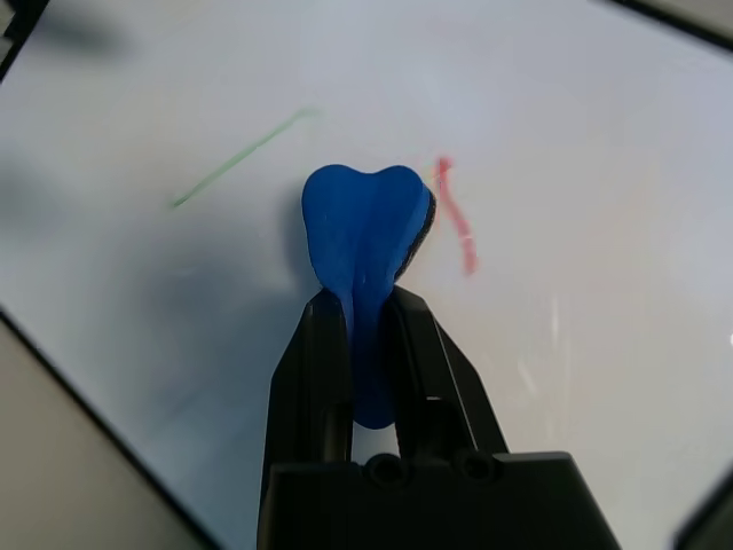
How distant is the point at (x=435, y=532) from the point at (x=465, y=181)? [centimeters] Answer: ~14 cm
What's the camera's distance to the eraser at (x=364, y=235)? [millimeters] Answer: Estimated at 131 mm.
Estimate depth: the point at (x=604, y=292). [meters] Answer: It's roughly 0.16 m from the lens.
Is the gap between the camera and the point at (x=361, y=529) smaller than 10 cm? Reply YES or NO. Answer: YES
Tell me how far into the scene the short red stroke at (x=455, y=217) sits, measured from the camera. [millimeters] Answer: 175 mm from the camera.
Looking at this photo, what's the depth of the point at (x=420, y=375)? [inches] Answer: I'd say 4 in.
